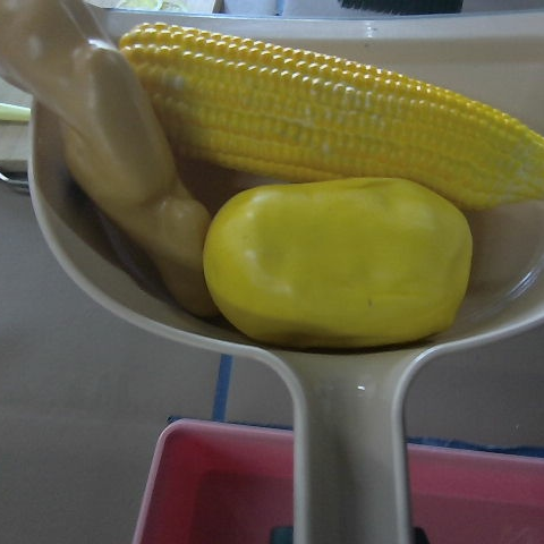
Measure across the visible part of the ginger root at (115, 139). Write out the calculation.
Real size ≈ 3.3 cm
Edge pixels: (73, 172), (152, 112)
Size in pixels = √((152 - 73)² + (172 - 112)²) = 99 px
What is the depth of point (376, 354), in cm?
15.3
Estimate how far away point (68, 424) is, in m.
0.40
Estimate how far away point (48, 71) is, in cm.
14.8
